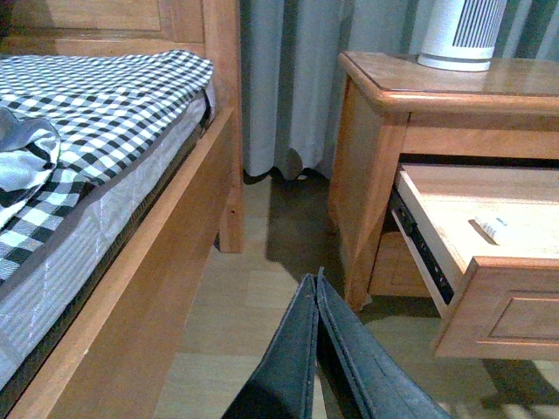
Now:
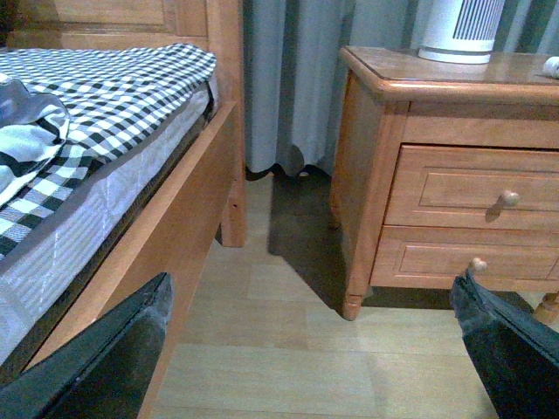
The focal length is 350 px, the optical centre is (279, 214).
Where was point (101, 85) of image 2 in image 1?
[95, 98]
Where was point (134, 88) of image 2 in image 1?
[129, 101]
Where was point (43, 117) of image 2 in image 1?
[32, 142]
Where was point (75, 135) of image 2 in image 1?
[67, 157]
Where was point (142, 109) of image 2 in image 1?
[137, 124]
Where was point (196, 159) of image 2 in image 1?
[193, 171]
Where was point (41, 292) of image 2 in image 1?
[30, 327]
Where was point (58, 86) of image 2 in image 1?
[52, 100]
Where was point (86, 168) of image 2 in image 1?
[77, 195]
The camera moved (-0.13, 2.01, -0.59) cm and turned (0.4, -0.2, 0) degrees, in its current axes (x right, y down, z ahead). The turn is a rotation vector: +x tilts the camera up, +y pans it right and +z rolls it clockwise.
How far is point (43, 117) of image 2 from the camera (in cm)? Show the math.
Same point in image 1: (32, 142)
Lens distortion: small
With the camera's turn undone = (32, 142) rotated by (-0.4, 0.2, 0) degrees = (34, 145)
Shift in y = 145 - 117 = 28 px
Pixels from centre = 145 - 214 = -69 px
Depth = (focal length * move down - pixels from centre * move ahead) / shift = (350 * 2.01 - (-69) * (-0.59)) / 28 = (703.5 - 40.71) / 28 = 662.79 / 28 = 23.7 cm
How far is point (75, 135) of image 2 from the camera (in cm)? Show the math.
Same point in image 1: (67, 157)
Lens distortion: small
With the camera's turn undone = (67, 157) rotated by (-0.4, 0.2, 0) degrees = (69, 160)
Shift in y = 160 - 135 = 25 px
Pixels from centre = 160 - 214 = -54 px
Depth = (focal length * move down - pixels from centre * move ahead) / shift = (350 * 2.01 - (-54) * (-0.59)) / 25 = (703.5 - 31.86) / 25 = 671.64 / 25 = 26.9 cm
